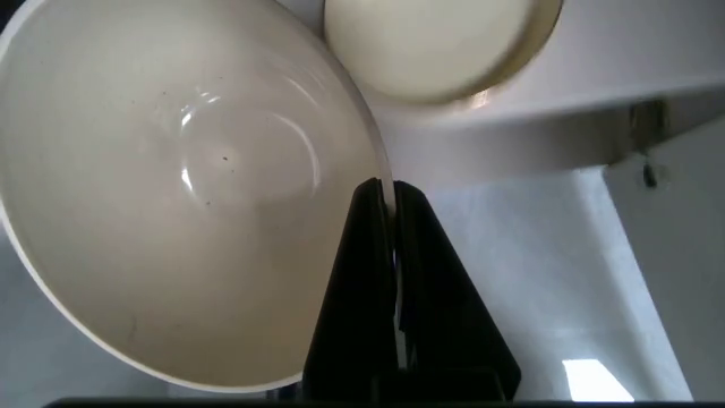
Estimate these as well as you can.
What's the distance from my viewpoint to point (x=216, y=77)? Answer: 15.3 centimeters.
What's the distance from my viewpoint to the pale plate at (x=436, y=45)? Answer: 24.4 centimeters.
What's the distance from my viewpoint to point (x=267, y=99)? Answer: 15.6 centimeters.
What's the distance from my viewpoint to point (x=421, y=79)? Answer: 24.4 centimeters.
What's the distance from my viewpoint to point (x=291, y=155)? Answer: 16.3 centimeters.
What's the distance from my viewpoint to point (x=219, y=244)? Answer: 17.3 centimeters.
